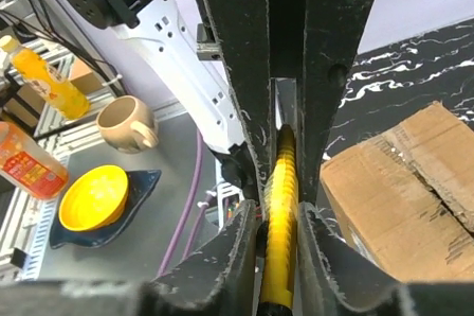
### width check, the mug near (127,125) vs 8 inches: is it wider
Write 1 for yes and 0 for no.
0

### Distance from the mug near (127,125) to the box near (436,203)?
roughly 22.2 inches

### Is the mug near (127,125) farther from the camera than the box near (436,203), or is it the other way around?
The mug is farther.

